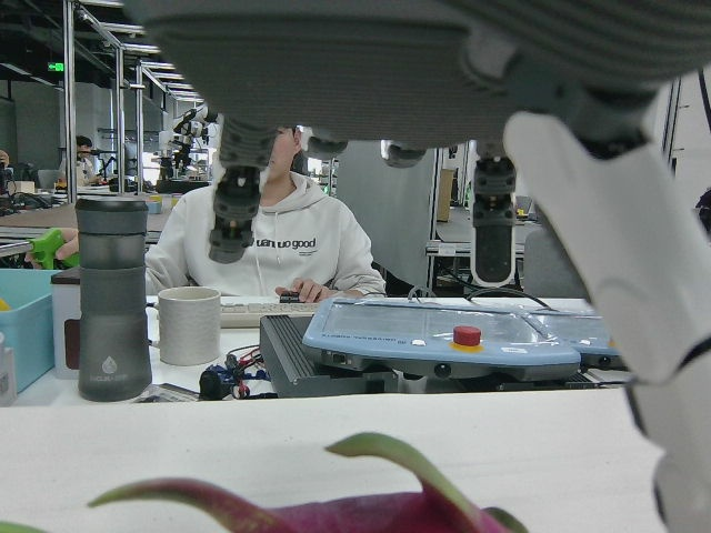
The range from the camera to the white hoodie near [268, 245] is 133.0cm.
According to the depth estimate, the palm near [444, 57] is 8.1cm from the camera.
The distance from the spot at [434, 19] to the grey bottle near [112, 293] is 57.1cm.
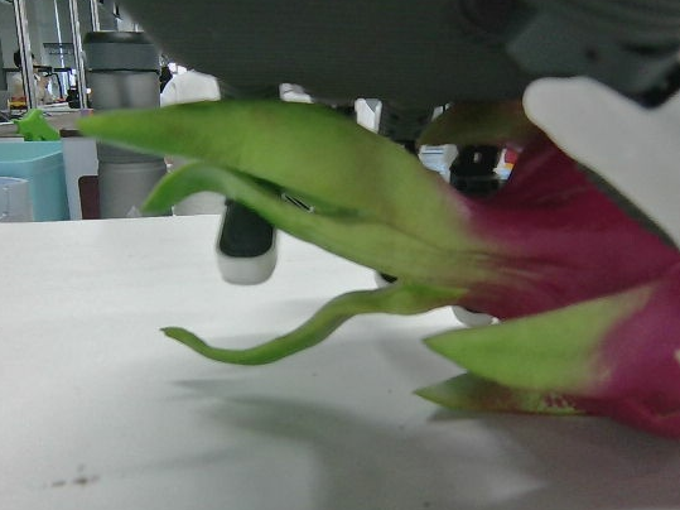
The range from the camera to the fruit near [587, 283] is 13.5cm.
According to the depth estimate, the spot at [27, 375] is 20.8cm from the camera.
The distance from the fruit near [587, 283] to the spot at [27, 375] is 18.7cm.
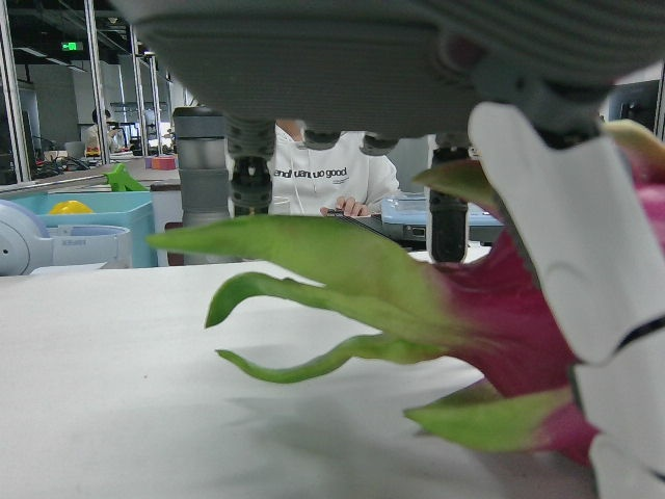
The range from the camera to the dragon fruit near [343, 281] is 14.4cm.
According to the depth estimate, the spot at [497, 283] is 14.8cm from the camera.
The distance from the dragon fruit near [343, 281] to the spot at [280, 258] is 2.0cm.
